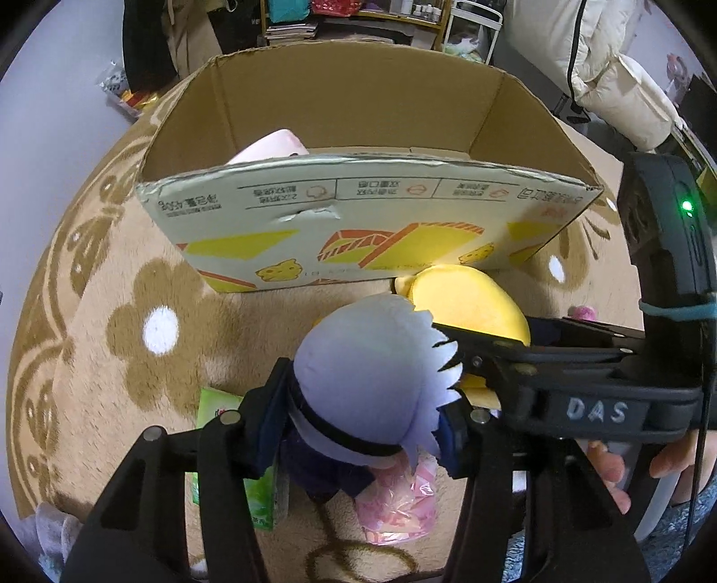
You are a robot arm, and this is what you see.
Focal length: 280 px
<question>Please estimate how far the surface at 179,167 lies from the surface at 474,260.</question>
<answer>0.197 m or so.</answer>
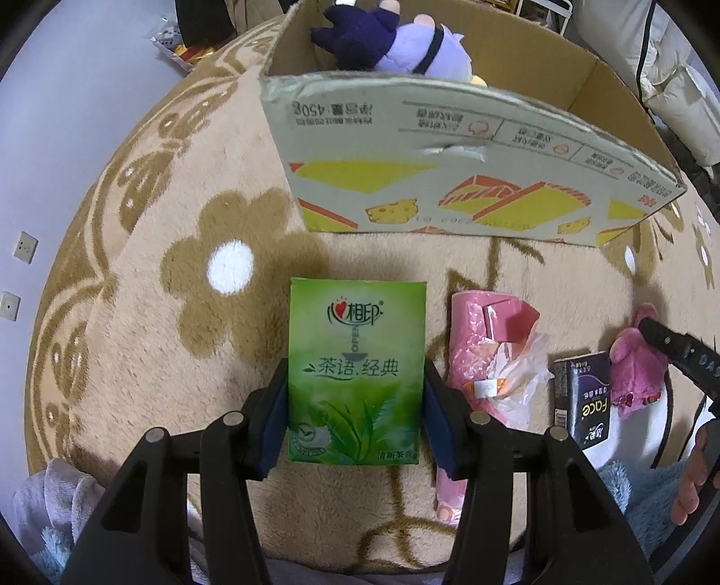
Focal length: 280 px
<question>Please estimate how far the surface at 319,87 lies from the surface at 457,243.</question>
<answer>0.133 m or so.</answer>
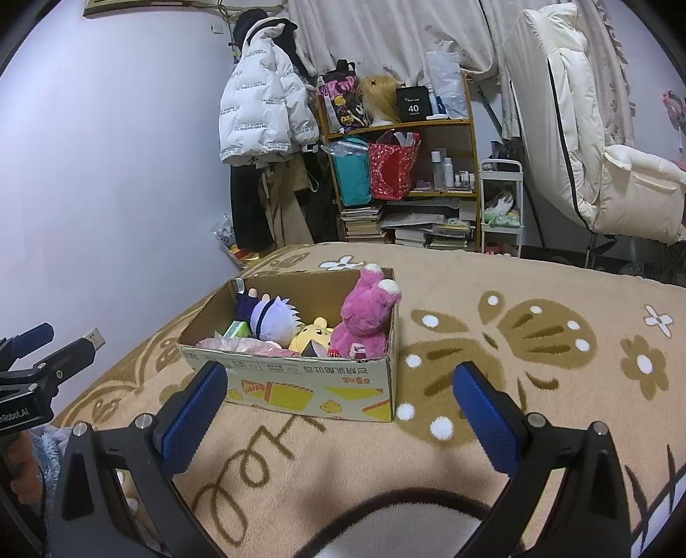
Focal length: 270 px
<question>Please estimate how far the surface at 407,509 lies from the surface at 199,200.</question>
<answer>1.464 m or so.</answer>
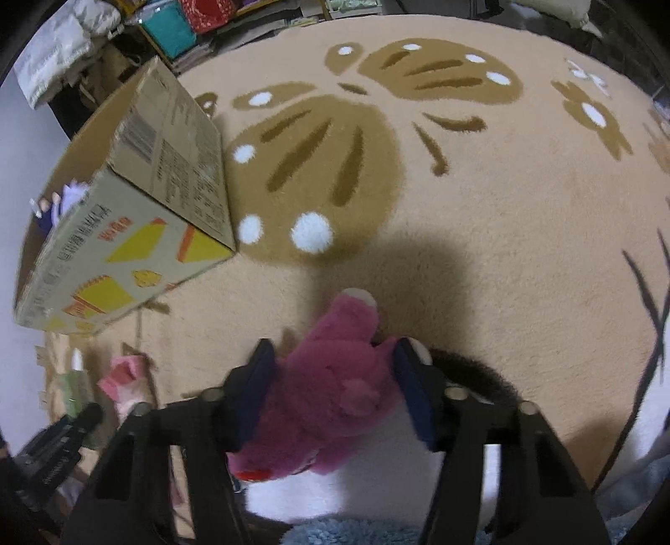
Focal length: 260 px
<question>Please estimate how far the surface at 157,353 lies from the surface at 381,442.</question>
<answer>0.177 m or so.</answer>
